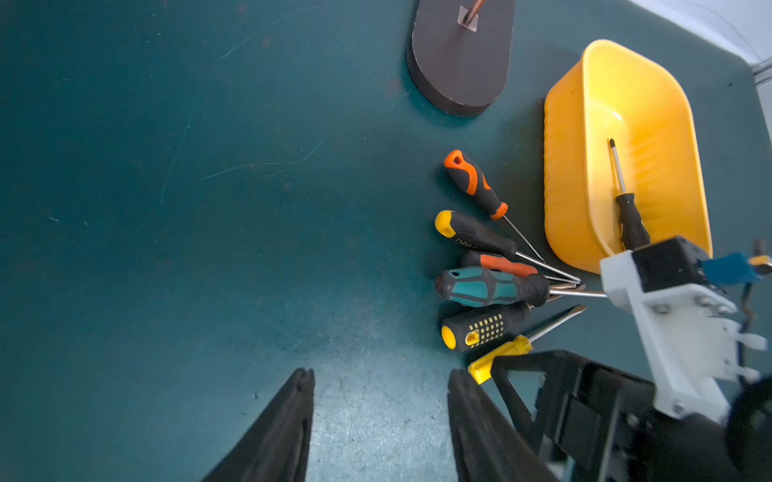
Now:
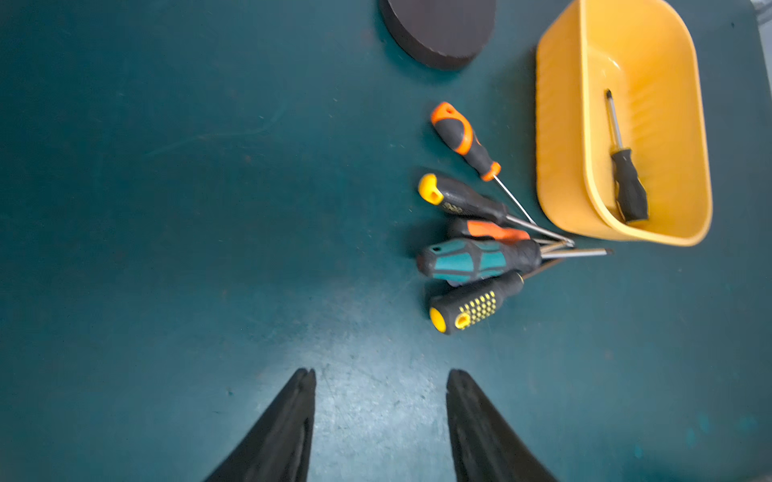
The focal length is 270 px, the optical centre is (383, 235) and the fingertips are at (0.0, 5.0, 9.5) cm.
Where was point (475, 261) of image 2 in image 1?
[490, 289]
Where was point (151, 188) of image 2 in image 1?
[205, 206]
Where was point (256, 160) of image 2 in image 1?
[294, 186]
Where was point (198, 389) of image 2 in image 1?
[227, 390]
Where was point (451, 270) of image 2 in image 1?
[467, 295]
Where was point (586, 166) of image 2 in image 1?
[590, 206]
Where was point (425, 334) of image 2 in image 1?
[437, 356]
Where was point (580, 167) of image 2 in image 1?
[585, 208]
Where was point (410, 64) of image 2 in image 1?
[431, 110]
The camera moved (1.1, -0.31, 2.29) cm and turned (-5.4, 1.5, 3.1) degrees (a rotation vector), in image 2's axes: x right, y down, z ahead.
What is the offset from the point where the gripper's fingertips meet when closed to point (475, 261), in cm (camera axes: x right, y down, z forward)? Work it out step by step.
Same point in image 1: (490, 289)
Lens distortion: small
With the camera's turn undone = (490, 289) rotated by (5.4, -1.5, -3.1) degrees = (483, 257)
Disparity in x = 483 - 475 = 8 px, too small to triangulate
Depth by eye ≈ 20.3 cm
Right of the camera ≈ 7.0 cm
Down from the camera ≈ 1.8 cm
Offset = (right, down, depth) - fingertips = (7.0, 1.8, 20.3) - (0.0, 5.0, 9.5) = (7.0, -3.2, 10.8) cm
Between the fingers? no
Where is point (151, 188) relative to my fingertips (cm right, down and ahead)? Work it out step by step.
Same point in image 1: (205, 206)
Lens distortion: small
With the camera's turn undone = (205, 206) rotated by (5.4, -1.5, -3.1) degrees = (190, 189)
Disparity in x = 190 - 151 = 39 px
Pixels from centre = 190 - 383 = -193 px
Depth = (focal length × move right - pixels from centre × move ahead) / disparity = (270 × 1.1 - (-193) × 2.29) / 39 = (297 - (-441.97)) / 39 = 738.97 / 39 = 18.9 cm
Right of the camera ≈ -16.2 cm
Down from the camera ≈ -3.1 cm
Offset = (right, down, depth) - fingertips = (-16.2, -3.1, 18.9) - (0.0, 5.0, 9.5) = (-16.2, -8.1, 9.4) cm
Between the fingers? no
